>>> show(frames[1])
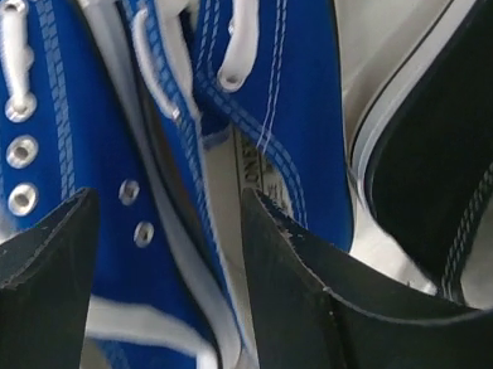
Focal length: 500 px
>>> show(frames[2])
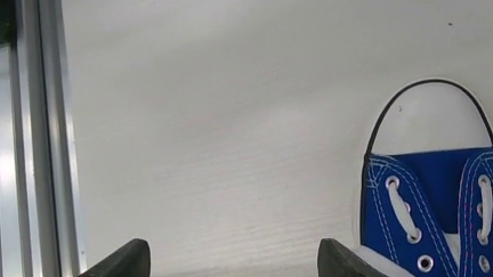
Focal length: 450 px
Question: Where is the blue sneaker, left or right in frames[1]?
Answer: Left.

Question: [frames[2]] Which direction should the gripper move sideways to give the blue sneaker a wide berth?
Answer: Left.

